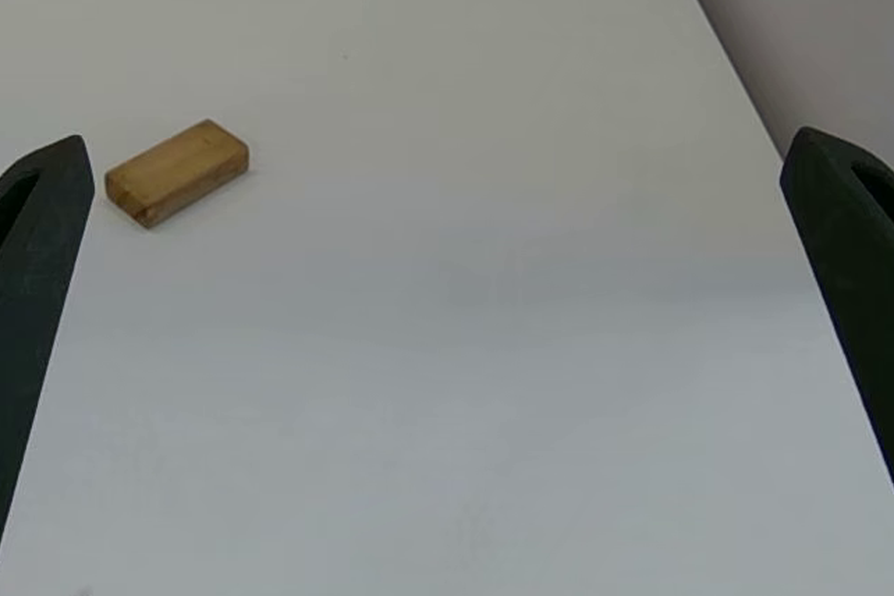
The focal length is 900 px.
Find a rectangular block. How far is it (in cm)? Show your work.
Pixel: (191, 163)
Opposite edges: (118, 206), (234, 136)
Apparent size = √((234 − 118)² + (206 − 136)²) = 135 px
Real size ≈ 6.2 cm
Distance = focal length × real size / apparent size = 900 × 6.2 / 135 = 41.3 cm
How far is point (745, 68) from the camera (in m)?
0.554
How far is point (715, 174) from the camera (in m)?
0.441
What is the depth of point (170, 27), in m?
0.511
